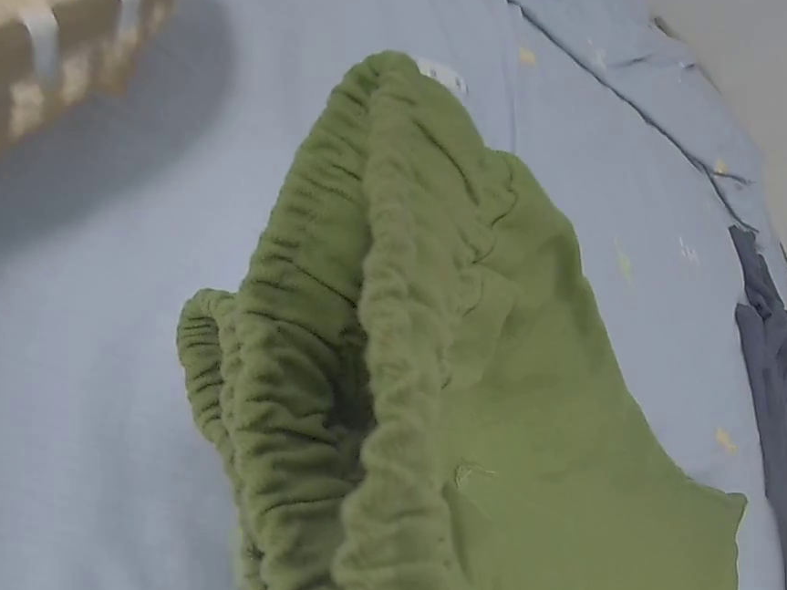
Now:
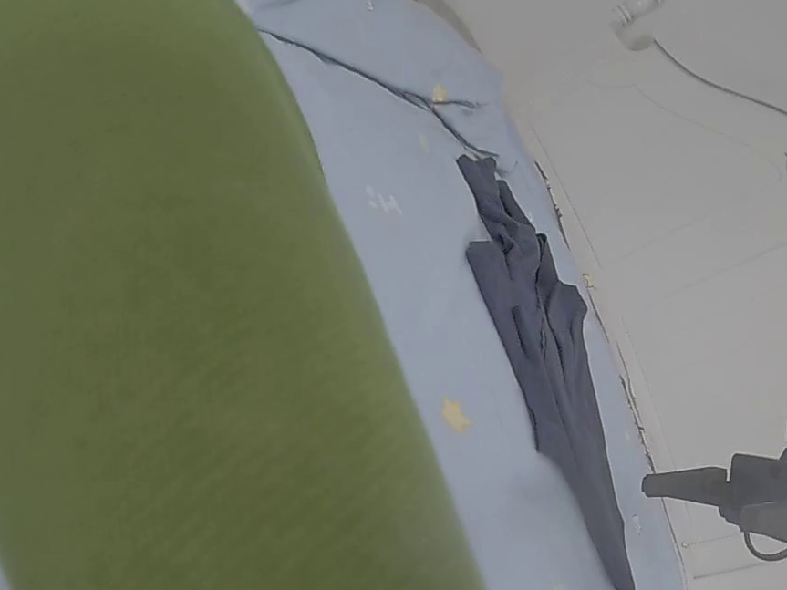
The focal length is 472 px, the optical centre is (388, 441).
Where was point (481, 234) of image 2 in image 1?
[744, 299]
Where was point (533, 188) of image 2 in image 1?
[779, 268]
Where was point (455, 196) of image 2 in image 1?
[728, 260]
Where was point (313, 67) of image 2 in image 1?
[637, 124]
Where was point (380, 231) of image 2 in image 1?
[687, 276]
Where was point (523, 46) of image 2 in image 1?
[778, 129]
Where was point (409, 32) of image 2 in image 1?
[704, 107]
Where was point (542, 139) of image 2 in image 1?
[786, 222]
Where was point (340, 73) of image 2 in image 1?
[654, 135]
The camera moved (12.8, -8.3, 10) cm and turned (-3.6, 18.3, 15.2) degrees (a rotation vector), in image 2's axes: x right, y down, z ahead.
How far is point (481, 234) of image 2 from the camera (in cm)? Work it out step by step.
In image 1: (744, 299)
Lens distortion: too large to triangulate
Depth by eye ≈ 63.0 cm
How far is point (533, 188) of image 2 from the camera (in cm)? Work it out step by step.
In image 1: (779, 268)
Lens distortion: too large to triangulate
Depth by eye ≈ 97.0 cm
